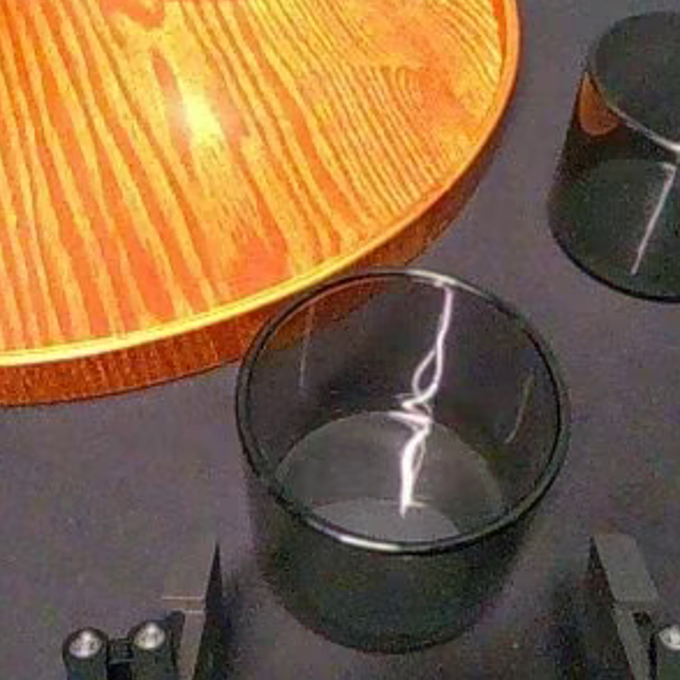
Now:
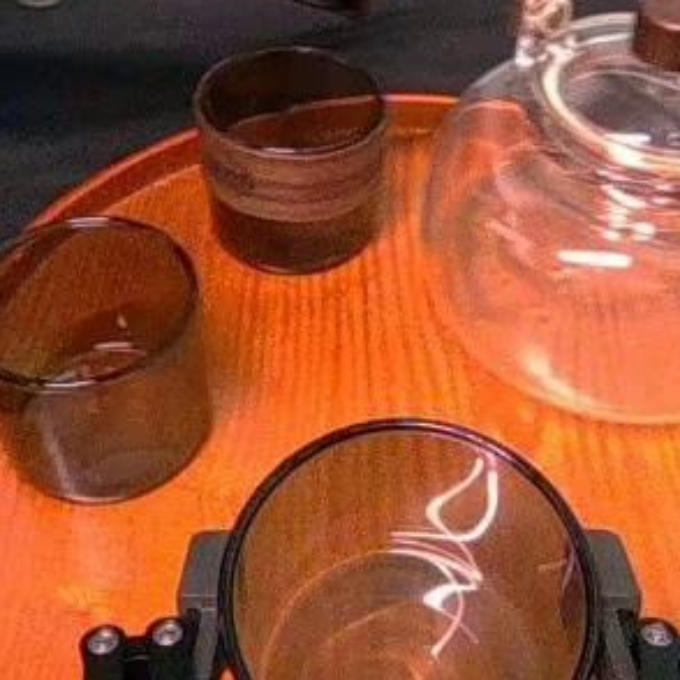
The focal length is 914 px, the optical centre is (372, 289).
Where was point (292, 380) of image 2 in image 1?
out of view
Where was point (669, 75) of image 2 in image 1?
out of view
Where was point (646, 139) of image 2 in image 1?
out of view
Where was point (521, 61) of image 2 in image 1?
out of view
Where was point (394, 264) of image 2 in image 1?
out of view
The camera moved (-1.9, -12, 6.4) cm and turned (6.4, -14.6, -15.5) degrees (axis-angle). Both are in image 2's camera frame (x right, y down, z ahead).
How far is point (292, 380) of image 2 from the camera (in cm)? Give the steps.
Match in image 1: out of view, so can't triangulate
Depth ≈ 31.3 cm
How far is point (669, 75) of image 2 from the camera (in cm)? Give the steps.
Match in image 1: out of view, so can't triangulate
Depth ≈ 28.0 cm
